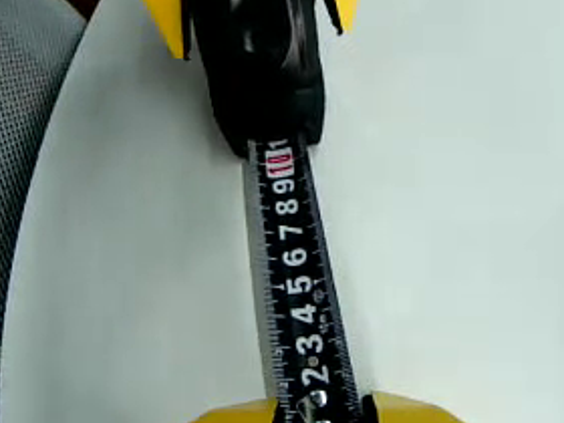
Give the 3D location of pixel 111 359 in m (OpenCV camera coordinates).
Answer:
(-0.064, 0.055, 0.144)

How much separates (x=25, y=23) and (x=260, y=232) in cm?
22.8

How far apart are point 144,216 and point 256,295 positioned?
61 mm

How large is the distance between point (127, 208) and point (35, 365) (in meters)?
0.079

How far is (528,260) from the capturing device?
0.141 metres

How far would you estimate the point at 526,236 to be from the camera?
5.74 inches

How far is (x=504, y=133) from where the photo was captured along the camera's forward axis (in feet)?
0.562

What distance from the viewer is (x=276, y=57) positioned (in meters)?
0.140

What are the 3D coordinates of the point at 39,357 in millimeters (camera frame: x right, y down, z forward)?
(-99, 59, 147)

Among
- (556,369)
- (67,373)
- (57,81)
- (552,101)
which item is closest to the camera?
(556,369)

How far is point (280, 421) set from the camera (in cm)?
9.8

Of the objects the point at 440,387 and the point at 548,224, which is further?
the point at 548,224

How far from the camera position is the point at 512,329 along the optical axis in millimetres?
129

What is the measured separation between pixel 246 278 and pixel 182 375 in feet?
0.138

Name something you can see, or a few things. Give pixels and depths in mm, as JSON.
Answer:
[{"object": "short drawn-out blade", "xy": [299, 289], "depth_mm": 132}]

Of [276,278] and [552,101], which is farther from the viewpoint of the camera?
[552,101]

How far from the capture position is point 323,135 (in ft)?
0.599

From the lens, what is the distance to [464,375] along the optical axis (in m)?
0.125
